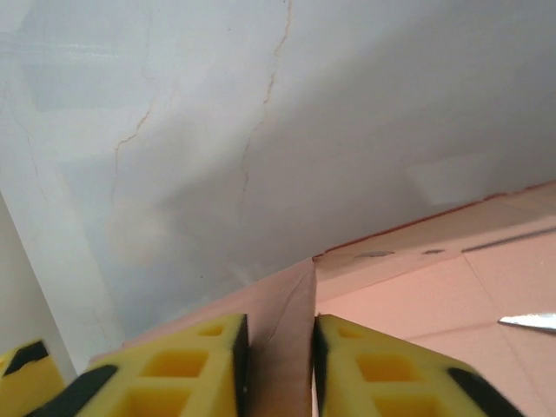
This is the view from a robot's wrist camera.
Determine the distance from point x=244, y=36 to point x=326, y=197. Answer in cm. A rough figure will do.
about 11 centimeters
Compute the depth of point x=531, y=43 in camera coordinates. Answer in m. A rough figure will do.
about 0.13 meters
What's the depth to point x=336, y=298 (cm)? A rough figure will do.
about 22 centimeters
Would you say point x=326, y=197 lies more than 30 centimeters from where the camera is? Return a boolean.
false
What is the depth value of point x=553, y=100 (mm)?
about 126 millimeters
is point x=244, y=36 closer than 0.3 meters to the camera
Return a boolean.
true
